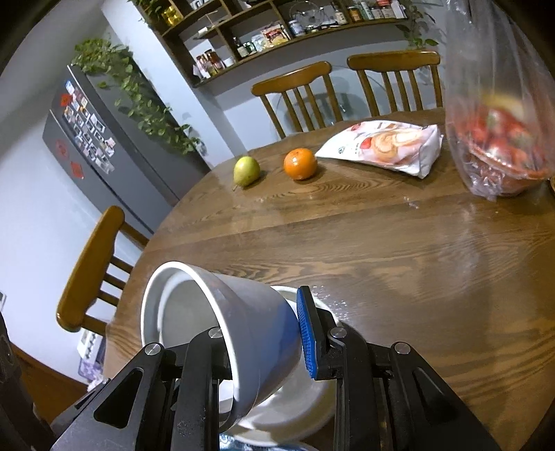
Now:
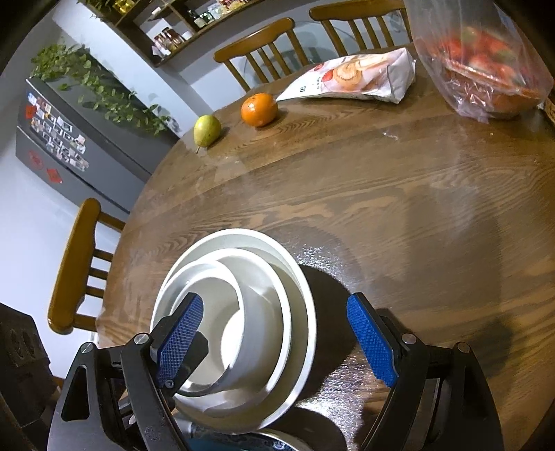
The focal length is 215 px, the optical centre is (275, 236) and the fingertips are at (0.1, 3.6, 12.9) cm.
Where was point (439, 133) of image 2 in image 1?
[453, 210]
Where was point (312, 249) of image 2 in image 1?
[339, 302]
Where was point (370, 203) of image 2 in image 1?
[390, 270]
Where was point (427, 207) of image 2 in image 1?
[434, 277]
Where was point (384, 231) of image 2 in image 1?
[398, 294]
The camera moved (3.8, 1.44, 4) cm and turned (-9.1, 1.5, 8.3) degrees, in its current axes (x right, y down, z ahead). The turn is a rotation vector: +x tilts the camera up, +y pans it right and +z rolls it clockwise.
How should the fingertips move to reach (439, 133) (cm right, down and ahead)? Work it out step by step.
In image 1: (453, 210)
Lens distortion: too large to triangulate
Estimated depth ~ 16.0 cm
Right of the camera ~ 17.6 cm
Down from the camera ~ -11.1 cm
From the fingertips = (right, down, depth) - fingertips = (17.6, -11.1, 16.0) - (0.1, 3.6, 12.9) = (17.5, -14.7, 3.1) cm
Would closing now pinch that exact spot? no
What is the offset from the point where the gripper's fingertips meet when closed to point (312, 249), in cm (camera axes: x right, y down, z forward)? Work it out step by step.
In image 1: (339, 302)
Lens distortion: too large to triangulate
Estimated depth ~ 17.9 cm
Right of the camera = (x - centre x) * depth / focal length = (312 - 275) * 17.9 / 215 = 3.1 cm
Down from the camera = (y - centre y) * depth / focal length = (249 - 236) * 17.9 / 215 = 1.1 cm
From the fingertips = (right, down, depth) - fingertips = (3.1, 1.1, 17.9) - (0.1, 3.6, 12.9) = (3.0, -2.5, 5.0) cm
Would closing now pinch that exact spot? no
